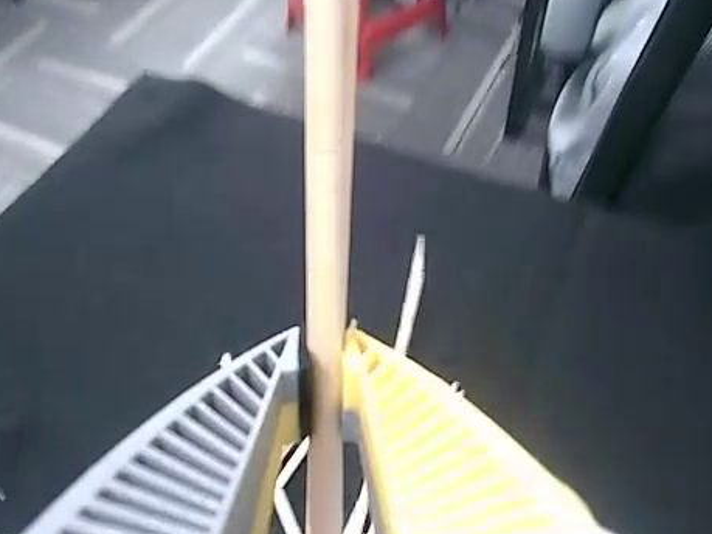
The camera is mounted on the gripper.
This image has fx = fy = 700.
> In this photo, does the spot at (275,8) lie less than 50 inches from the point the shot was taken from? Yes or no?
no
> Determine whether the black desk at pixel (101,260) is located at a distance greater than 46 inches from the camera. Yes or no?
no
